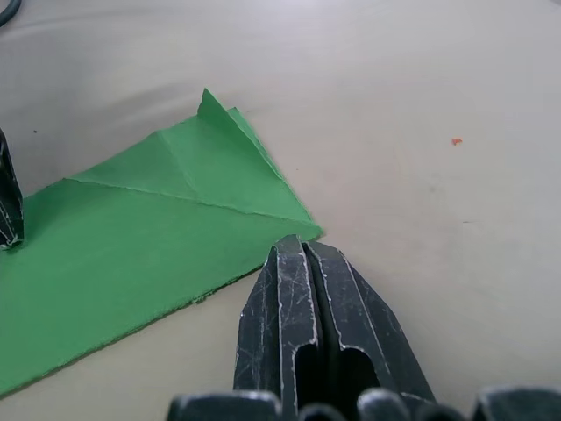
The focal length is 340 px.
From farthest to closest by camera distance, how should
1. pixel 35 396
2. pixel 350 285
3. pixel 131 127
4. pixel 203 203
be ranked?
pixel 131 127, pixel 203 203, pixel 35 396, pixel 350 285

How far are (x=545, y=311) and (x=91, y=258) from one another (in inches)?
5.51

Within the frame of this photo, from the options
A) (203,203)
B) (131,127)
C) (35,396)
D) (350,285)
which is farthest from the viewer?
(131,127)

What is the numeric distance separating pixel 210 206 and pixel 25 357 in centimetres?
7.0

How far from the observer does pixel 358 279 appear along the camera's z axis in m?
0.073

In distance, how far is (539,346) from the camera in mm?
88

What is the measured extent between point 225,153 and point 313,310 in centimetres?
9.1

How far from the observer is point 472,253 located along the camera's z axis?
4.11 inches

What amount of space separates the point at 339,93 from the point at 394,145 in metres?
0.039

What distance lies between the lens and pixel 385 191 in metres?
0.120

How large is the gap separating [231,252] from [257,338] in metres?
0.051

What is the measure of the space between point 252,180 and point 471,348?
0.088 metres

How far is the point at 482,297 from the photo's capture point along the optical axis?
96 millimetres

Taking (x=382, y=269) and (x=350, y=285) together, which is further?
(x=382, y=269)

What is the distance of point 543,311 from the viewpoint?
0.303ft

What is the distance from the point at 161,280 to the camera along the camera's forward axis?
107 millimetres

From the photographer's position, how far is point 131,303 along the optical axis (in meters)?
0.104

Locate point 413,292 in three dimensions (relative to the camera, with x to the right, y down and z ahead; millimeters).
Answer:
(38, 24, 99)

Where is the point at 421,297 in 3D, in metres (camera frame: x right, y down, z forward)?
(0.040, 0.025, 0.097)

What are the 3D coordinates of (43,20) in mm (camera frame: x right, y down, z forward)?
(-167, -132, 236)

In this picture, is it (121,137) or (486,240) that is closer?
(486,240)

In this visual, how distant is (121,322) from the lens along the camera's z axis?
10.1 cm

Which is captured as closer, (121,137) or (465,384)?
(465,384)
